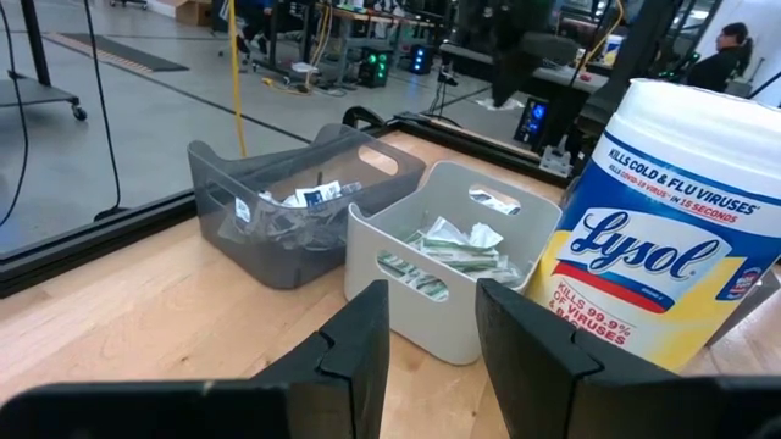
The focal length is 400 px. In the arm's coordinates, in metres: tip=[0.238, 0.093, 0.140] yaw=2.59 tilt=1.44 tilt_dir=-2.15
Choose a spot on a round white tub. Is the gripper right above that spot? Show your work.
Round white tub: at (665, 264)
Spot straight below the gripper: below the picture
Offset right in the picture ≈ 0.134 m
Offset up in the picture ≈ 0.079 m
Picture right, in the arm's axes = (cos(yaw), sin(yaw)) = (cos(2.59), sin(2.59)) = (-0.852, 0.524)
Picture up, in the arm's axes = (-sin(yaw), cos(yaw)) = (-0.524, -0.852)
Move = offset right × picture right + offset up × picture up = 0.134 × (-0.852, 0.524) + 0.079 × (-0.524, -0.852) = (-0.156, 0.003) m
Goal = tip + move = (0.238, 0.093) + (-0.156, 0.003) = (0.082, 0.096) m
Length of the move = √((-0.156)² + 0.003²) = 0.156 m
Lined up (within 0.02 m)? 0.156 ≥ 0.02, so no
